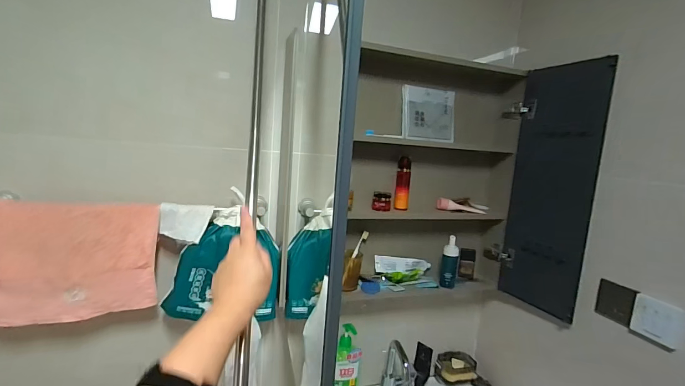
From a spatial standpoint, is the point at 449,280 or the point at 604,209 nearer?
the point at 604,209

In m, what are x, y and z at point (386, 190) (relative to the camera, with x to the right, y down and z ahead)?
(0.132, -0.008, 1.051)

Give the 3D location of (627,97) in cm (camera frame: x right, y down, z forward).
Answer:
(65.7, -22.1, 80.1)

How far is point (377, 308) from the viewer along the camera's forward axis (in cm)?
123.5

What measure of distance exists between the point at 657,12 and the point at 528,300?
788 millimetres

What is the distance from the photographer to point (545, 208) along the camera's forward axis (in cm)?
100.5

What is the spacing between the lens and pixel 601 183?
34.06 inches

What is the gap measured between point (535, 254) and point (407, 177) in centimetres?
43.3

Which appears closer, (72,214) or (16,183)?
(72,214)

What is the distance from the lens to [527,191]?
108.7 centimetres

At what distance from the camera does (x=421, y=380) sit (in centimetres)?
117.8

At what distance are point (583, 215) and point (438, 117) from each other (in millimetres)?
462

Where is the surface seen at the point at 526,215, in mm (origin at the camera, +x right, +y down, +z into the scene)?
(562, 69, 1058)

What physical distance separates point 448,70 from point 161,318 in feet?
4.002

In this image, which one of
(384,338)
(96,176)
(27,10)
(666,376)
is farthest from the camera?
(384,338)

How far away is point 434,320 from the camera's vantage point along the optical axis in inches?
46.99

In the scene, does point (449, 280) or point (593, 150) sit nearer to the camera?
point (593, 150)

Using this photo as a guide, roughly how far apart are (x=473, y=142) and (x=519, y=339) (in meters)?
0.663

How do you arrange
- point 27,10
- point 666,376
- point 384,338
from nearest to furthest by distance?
1. point 666,376
2. point 27,10
3. point 384,338

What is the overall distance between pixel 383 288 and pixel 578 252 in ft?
1.739

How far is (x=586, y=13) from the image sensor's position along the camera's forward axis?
93.7cm

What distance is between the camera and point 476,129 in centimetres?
118.2

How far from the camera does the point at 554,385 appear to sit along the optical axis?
40.60 inches
